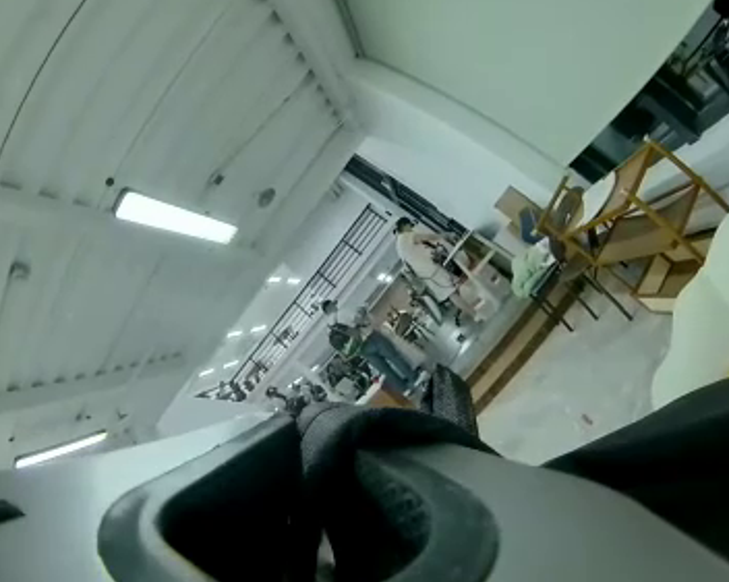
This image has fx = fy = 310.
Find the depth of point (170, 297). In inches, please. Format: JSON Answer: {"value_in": 113.4}
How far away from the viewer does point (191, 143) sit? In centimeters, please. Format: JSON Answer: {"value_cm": 189.7}
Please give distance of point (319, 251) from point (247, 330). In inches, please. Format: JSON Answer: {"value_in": 68.9}
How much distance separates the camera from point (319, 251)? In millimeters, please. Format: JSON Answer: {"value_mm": 4960}
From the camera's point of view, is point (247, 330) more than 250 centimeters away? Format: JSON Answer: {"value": true}
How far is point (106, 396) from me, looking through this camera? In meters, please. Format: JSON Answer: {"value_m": 2.702}
